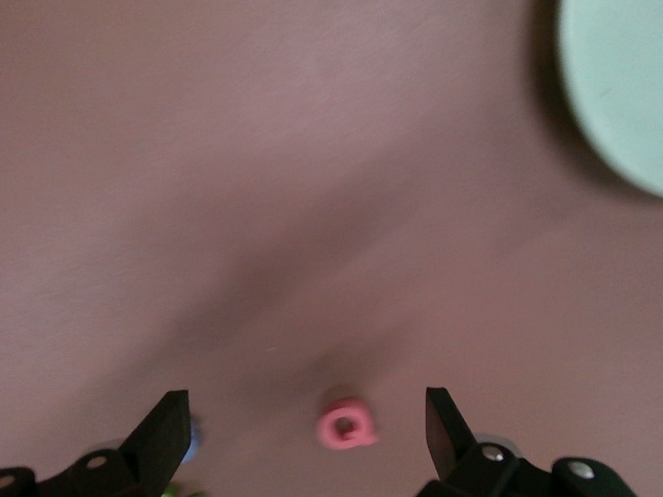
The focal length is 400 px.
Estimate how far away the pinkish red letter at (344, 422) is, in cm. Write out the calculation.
True span ≈ 3.3 cm
Edges: (340, 400), (349, 447)
Apparent span = sqrt((349 - 340)^2 + (447 - 400)^2) = 48 px
Distance from the camera = focal length * true span / apparent span = 400 * 3.3 / 48 = 27.5 cm
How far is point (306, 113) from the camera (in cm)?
21.6
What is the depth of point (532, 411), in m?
0.275
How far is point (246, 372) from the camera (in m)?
0.251
